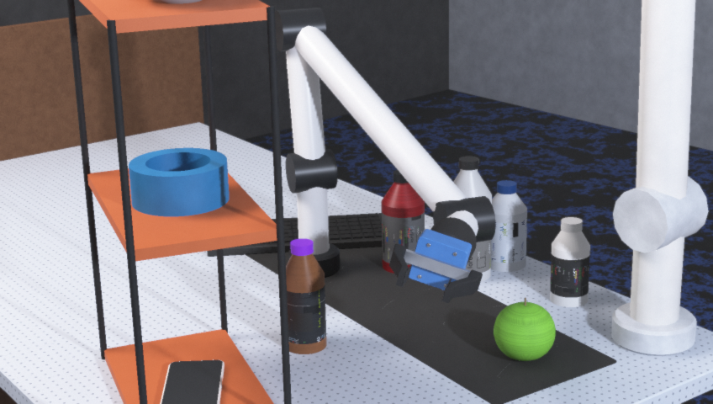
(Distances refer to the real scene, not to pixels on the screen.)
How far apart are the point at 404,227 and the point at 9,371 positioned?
61.8 cm

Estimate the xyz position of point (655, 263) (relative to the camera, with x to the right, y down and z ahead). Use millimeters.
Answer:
(389, 80, 1625)

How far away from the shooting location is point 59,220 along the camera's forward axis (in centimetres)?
220.4

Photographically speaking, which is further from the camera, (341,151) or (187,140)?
(341,151)

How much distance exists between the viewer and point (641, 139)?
159.2 centimetres

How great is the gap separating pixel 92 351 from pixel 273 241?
427mm

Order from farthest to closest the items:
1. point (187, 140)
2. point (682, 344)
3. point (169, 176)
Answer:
point (187, 140)
point (682, 344)
point (169, 176)

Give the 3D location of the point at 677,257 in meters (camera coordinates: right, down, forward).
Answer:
(0.417, 0.072, 1.627)

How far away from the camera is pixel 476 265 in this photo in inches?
74.12

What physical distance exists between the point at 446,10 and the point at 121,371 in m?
4.911

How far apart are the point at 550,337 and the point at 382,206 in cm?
40.7

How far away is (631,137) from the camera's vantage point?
553.8 centimetres

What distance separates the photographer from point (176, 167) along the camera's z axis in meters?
1.506

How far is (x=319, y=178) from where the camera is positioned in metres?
1.877

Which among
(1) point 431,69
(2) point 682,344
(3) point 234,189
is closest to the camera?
(3) point 234,189

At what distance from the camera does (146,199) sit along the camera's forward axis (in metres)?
1.430

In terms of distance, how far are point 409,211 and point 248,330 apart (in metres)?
0.321

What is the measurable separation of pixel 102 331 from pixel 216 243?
37.1 centimetres

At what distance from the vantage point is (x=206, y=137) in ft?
8.819

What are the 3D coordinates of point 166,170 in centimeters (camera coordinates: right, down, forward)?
(-22.8, -3.8, 150.3)

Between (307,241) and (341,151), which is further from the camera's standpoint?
(341,151)

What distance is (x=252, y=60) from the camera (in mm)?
5574

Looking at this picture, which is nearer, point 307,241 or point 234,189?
point 234,189
